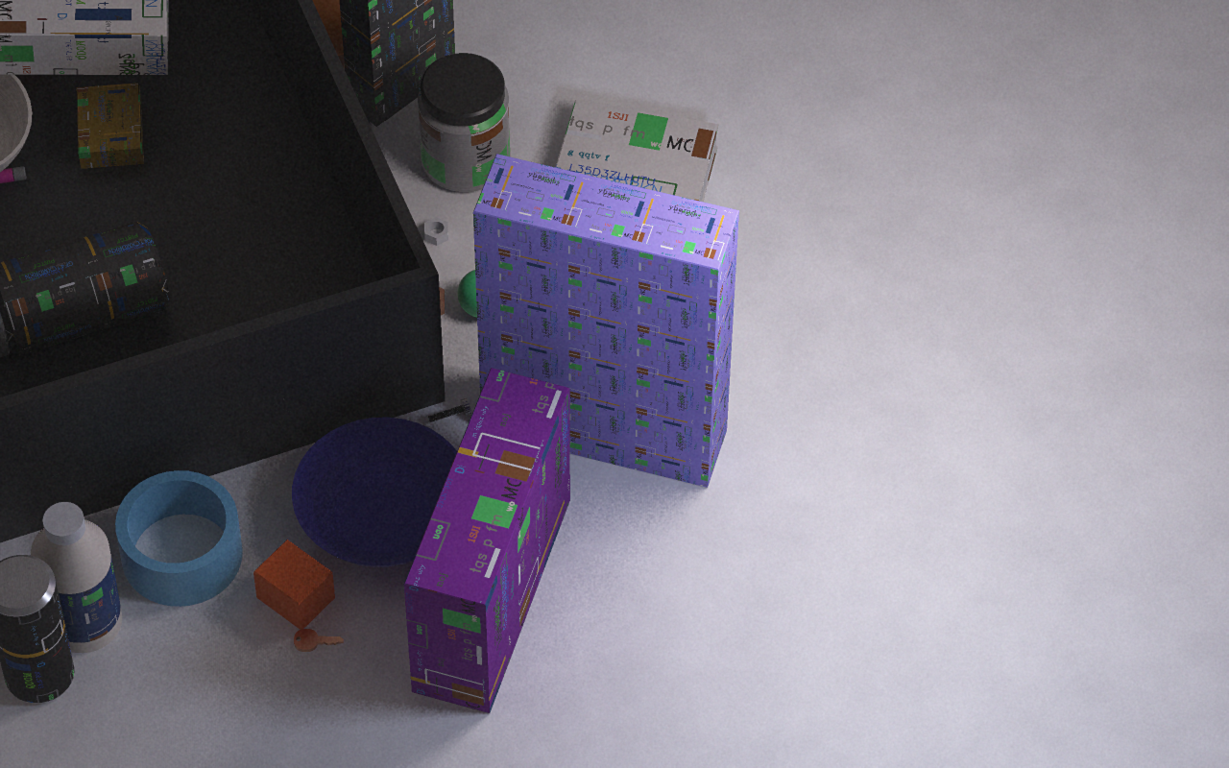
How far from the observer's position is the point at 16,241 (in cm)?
309.7

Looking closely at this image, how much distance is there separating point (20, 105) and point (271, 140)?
0.210m

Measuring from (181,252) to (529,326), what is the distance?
38.0 centimetres

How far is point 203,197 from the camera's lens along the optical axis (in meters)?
3.125

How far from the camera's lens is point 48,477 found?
9.472ft

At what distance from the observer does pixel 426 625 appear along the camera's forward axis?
9.077ft

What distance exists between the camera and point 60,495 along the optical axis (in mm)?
2912

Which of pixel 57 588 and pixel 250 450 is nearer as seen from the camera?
pixel 57 588

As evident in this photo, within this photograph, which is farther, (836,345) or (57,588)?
(836,345)

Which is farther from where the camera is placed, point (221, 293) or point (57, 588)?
point (221, 293)

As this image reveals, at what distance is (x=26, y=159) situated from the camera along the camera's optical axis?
10.322 feet

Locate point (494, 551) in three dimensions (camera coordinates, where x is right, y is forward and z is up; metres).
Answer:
(-0.087, 2.745, -0.122)

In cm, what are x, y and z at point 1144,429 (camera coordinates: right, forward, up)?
(42.3, 300.0, -3.6)

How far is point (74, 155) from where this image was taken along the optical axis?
3.150 meters

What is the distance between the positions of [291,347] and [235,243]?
0.249m

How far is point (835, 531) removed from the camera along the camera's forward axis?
2.942 meters

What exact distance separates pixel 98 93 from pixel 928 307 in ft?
2.360
